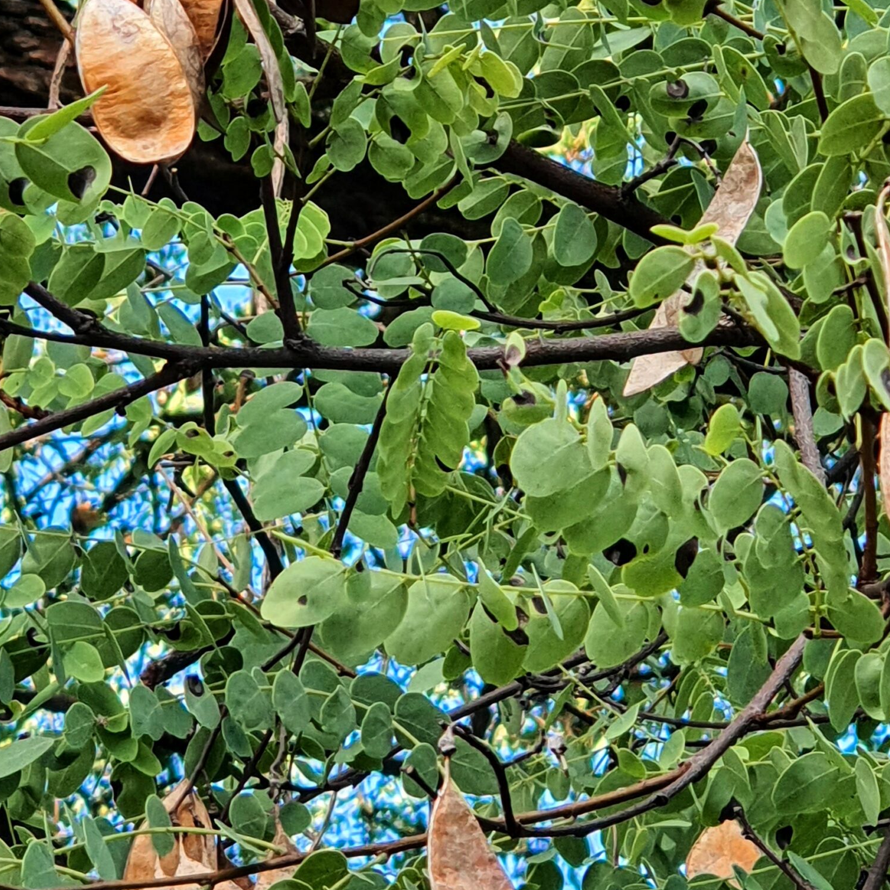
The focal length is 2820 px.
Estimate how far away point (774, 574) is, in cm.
102.1
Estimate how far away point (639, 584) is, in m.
1.007
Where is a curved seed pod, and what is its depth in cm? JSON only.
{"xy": [731, 228], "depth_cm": 103.6}
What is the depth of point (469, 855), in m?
0.963
